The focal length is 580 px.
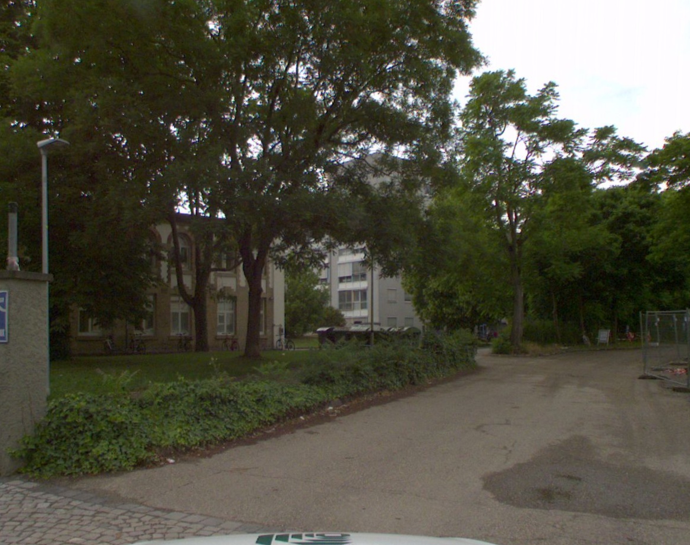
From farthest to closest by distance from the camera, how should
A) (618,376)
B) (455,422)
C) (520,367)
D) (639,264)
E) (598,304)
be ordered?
(598,304)
(639,264)
(520,367)
(618,376)
(455,422)

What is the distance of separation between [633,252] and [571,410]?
3141 cm

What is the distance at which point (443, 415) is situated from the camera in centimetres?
936

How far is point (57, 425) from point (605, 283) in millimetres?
40697

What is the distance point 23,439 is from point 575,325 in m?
40.3

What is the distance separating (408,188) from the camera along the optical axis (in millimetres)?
14698

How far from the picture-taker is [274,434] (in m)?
7.34

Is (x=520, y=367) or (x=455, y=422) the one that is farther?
(x=520, y=367)

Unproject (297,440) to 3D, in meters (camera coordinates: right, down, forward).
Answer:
(-0.62, 2.08, 7.03)

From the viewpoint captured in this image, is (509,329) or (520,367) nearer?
(520,367)

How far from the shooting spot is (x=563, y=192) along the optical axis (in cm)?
2815

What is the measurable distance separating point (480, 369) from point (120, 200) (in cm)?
1400

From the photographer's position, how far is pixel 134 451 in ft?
18.2

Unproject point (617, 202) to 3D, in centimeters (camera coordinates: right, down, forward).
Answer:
(1771, -442, 4018)

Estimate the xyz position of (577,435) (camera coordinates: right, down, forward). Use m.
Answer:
(3.05, 2.15, 7.82)

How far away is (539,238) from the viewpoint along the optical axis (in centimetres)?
3483

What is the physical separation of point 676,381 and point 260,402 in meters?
13.9

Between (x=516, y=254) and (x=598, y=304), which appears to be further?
(x=598, y=304)

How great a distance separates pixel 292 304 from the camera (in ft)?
171

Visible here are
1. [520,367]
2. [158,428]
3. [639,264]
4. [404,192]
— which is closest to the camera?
[158,428]

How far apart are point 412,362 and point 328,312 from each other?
46194 mm

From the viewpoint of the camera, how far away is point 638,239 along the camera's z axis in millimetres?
37139

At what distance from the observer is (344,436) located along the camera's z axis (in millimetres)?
7322
